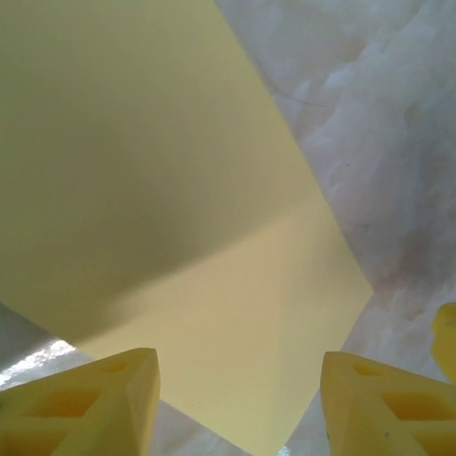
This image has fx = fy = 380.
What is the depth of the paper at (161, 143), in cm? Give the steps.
Actual size ≈ 10.1 cm
Edge pixels: (49, 329), (230, 31)
Size in the image = sqrt((230 - 49)^2 + (329 - 31)^2) = 349 px
Depth = focal length * actual size / size in the image = 380 * 10.1 / 349 = 11.0 cm
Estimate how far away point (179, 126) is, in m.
0.110
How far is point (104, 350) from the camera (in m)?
0.112
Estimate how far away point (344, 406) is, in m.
0.076
